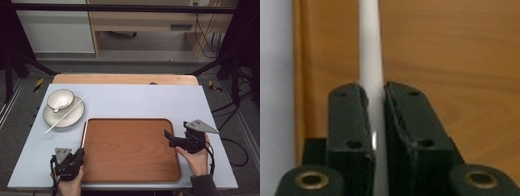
### Say the depth of the spot at pixel (x=470, y=180).
about 7.4 cm

### How far back from the lens is the spot at pixel (x=404, y=126)?
about 8.7 cm

### Which is closest to the camera between the spot at pixel (x=511, y=169) and the spot at pixel (x=463, y=187)?
the spot at pixel (x=463, y=187)

### Find the depth of the spot at pixel (x=460, y=110).
about 16.8 cm

### From where this photo was taken, how far away is the spot at pixel (x=465, y=135)?
about 16.0 cm

### Can you measure the spot at pixel (x=470, y=180) to the spot at pixel (x=460, y=110)?
about 9.5 cm

### What distance is the spot at pixel (x=343, y=73) from the camera at?
about 15.9 cm

